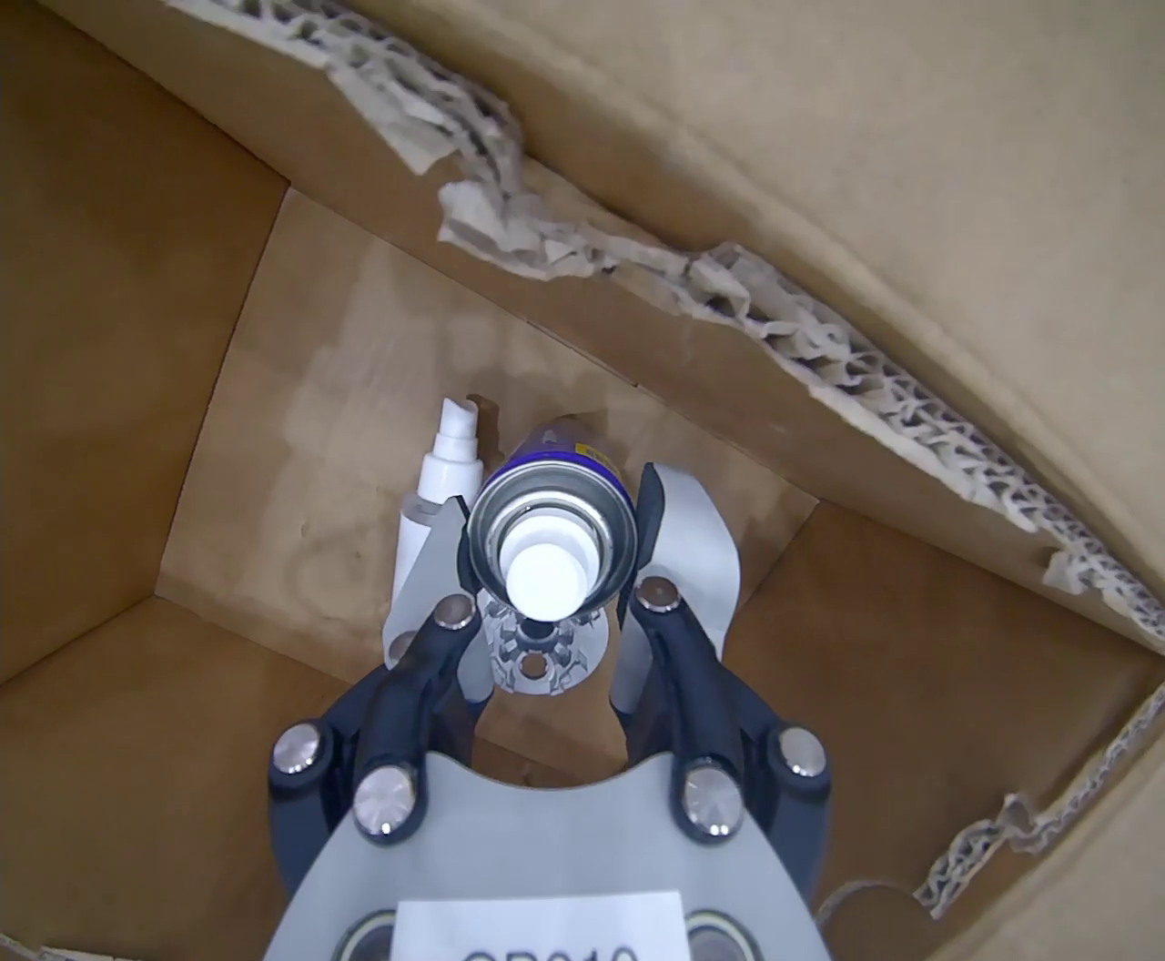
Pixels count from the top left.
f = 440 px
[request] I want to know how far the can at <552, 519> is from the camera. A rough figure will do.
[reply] roughly 10cm
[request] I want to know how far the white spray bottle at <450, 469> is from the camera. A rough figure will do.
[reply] roughly 19cm
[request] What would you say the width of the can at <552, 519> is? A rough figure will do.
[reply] roughly 4cm
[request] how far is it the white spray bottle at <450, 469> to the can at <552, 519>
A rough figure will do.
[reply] roughly 10cm
